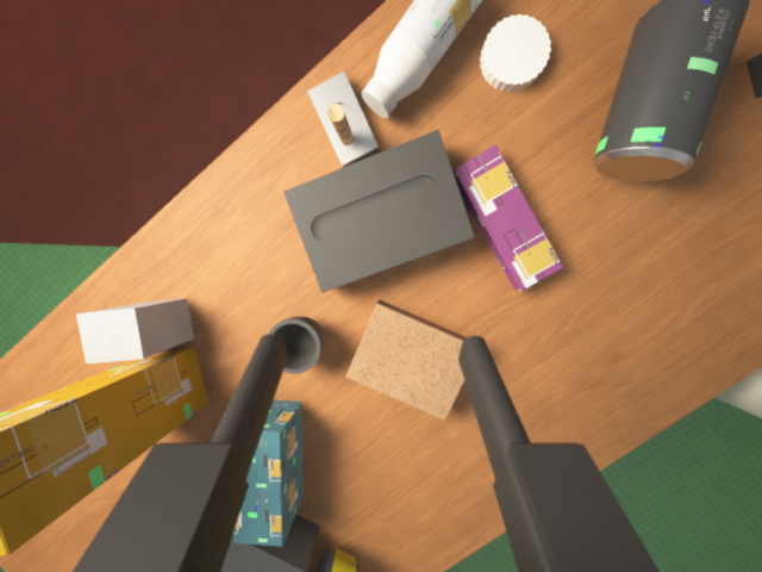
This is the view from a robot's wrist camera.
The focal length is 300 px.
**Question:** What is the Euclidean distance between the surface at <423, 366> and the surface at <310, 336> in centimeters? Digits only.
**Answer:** 12.1

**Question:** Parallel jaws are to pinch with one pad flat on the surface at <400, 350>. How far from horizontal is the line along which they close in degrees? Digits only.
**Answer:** 90

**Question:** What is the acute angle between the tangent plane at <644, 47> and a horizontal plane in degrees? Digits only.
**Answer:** 71

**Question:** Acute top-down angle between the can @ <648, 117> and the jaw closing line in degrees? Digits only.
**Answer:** 77

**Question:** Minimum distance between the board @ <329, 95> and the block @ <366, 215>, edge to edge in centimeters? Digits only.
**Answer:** 1.0

